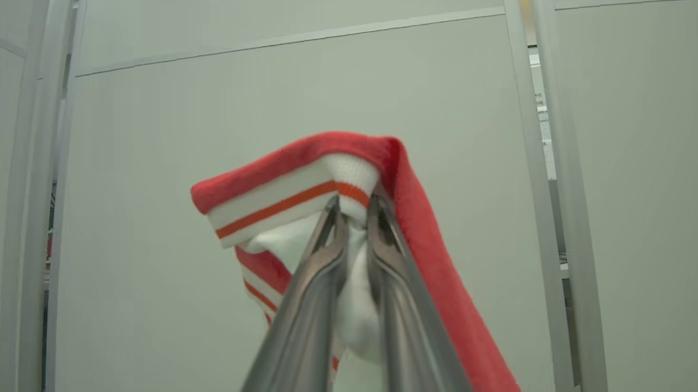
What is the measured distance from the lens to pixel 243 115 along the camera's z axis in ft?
2.098

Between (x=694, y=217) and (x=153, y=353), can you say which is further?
(x=153, y=353)

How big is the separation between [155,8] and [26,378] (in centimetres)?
83.5

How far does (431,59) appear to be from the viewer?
603mm

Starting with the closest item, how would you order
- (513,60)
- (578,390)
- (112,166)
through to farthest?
(578,390)
(513,60)
(112,166)

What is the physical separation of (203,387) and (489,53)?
0.814m

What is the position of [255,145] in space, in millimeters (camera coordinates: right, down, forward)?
(-184, -100, 628)

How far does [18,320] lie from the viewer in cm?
61.2

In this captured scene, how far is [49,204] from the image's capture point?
66.7 cm

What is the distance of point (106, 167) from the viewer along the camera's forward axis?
0.671m

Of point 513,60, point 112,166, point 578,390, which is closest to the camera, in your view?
point 578,390

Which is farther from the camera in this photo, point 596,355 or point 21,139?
point 21,139

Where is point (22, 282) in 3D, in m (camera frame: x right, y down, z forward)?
(-0.671, 0.179, 0.626)

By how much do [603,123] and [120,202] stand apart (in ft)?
3.078

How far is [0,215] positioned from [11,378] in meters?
0.322

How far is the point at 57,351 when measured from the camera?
2.077 ft

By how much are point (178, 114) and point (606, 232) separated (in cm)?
82.9

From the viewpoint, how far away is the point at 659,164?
52.8 cm

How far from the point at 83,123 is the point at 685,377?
1.231 metres

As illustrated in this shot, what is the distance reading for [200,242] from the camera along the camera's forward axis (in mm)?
620

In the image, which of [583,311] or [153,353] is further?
[153,353]

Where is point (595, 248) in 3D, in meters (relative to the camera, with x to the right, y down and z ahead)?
(0.408, 0.088, 0.527)

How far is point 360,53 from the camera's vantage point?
24.54 inches
